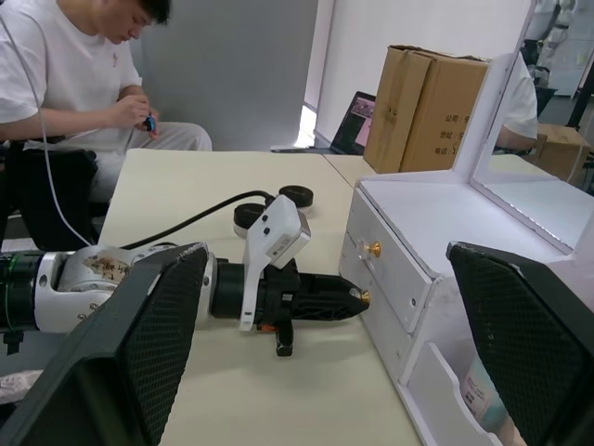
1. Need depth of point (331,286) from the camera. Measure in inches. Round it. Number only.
13
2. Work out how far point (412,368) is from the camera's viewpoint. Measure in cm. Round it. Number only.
28
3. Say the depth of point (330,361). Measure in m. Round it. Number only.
0.31
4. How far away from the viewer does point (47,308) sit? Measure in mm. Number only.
261
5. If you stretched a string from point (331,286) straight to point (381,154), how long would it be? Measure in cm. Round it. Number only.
47
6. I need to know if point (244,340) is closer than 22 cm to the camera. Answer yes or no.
no
